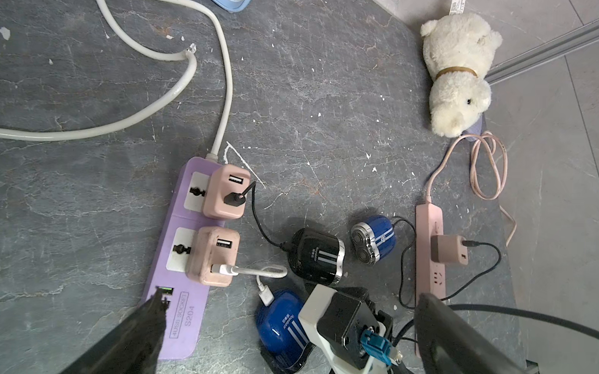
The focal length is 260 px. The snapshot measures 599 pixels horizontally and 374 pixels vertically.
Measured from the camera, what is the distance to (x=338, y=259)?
0.319 m

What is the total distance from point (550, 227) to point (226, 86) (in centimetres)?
83.6

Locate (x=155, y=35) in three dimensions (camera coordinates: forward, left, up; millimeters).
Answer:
(260, 156, 154)

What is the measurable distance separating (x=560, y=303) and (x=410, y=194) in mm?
510

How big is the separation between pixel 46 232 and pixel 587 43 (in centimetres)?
107.8

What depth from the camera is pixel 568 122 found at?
0.660 metres

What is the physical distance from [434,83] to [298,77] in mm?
415

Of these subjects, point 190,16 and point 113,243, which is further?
point 190,16

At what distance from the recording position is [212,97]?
28.8cm

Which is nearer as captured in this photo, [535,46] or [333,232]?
[333,232]

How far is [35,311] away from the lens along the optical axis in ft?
0.618

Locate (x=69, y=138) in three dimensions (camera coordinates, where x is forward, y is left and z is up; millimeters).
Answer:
(207, 197, 39)

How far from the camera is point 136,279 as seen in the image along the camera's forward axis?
226mm

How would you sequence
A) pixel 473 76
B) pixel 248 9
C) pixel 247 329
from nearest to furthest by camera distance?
pixel 247 329 < pixel 248 9 < pixel 473 76

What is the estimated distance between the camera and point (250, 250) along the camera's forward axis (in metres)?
0.290

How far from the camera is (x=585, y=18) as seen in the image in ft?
1.999

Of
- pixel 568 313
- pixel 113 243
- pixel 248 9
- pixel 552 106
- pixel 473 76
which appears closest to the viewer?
pixel 113 243

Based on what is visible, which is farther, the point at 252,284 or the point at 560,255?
the point at 560,255

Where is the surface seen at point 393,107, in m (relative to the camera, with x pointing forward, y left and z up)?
(0.498, -0.183, 0.147)

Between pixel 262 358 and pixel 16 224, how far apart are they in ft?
0.804

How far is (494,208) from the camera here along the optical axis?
68.6 centimetres

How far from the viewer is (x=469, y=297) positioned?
0.538 meters

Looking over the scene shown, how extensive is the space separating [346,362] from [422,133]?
1.518ft
